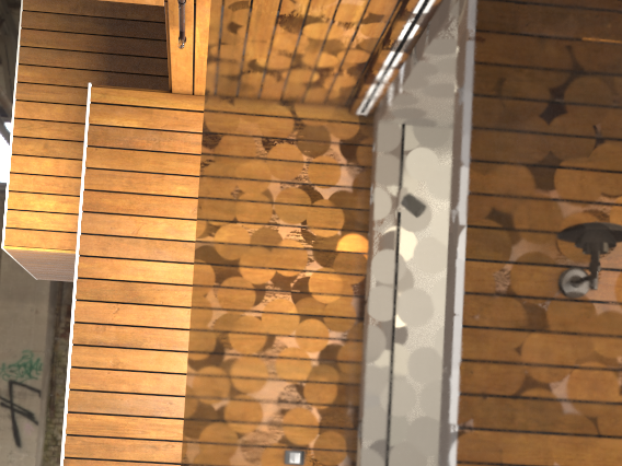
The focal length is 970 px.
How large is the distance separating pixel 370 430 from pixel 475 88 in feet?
1.69

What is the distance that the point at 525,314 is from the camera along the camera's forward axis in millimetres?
1386

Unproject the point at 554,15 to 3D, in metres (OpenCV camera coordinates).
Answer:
(0.35, -0.31, 1.47)

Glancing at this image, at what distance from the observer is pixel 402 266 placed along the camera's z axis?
138 centimetres

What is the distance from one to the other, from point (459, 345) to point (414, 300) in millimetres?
89

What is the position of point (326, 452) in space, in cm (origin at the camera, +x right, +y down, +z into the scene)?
(2, 30, 131)

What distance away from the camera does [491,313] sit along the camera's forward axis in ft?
4.52

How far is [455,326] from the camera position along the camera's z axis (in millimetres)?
1370

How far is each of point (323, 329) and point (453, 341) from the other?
0.61 ft

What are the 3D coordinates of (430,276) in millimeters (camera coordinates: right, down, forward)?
(169, 62, 1379)

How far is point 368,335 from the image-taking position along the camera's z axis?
1.35m

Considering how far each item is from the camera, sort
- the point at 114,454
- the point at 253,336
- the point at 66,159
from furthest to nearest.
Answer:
the point at 66,159 > the point at 114,454 > the point at 253,336

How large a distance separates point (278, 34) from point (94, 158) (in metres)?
4.65

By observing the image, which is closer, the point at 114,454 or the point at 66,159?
the point at 114,454

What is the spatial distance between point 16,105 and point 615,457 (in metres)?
6.39

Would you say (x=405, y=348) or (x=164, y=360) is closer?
(x=405, y=348)

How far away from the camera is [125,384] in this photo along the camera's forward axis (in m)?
5.66

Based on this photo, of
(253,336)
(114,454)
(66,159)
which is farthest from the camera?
(66,159)

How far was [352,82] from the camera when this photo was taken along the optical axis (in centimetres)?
142

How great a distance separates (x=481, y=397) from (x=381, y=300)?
196mm

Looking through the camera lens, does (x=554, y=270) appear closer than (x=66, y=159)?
Yes

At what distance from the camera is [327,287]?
4.45 feet

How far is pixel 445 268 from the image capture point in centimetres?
138
